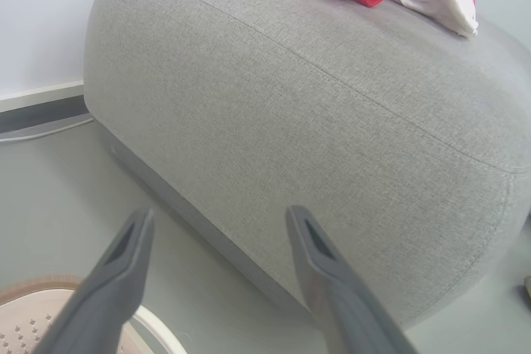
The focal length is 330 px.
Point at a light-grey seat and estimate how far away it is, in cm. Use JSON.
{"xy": [278, 95], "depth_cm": 30.1}
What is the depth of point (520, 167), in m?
0.26
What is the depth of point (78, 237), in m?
0.47
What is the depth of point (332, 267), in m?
0.08
